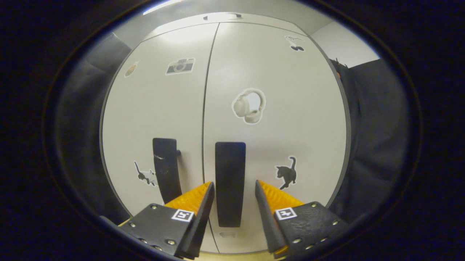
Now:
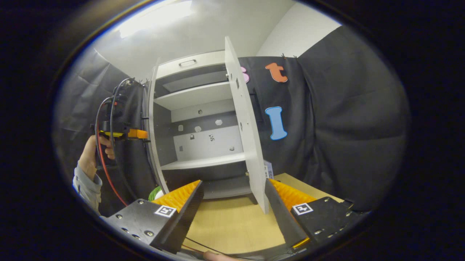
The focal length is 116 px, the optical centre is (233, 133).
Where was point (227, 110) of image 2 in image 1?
hidden
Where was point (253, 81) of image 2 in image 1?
hidden
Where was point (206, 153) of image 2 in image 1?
hidden
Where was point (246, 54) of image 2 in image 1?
hidden
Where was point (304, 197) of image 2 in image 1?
on the gripper
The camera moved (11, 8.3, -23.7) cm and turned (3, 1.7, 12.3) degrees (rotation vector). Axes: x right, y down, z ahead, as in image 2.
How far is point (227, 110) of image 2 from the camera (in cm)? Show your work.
Match in image 1: hidden, so can't triangulate
Depth by eye: about 59.4 cm
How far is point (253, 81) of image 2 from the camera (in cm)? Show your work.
Match in image 1: hidden, so can't triangulate
Depth by eye: about 64.0 cm
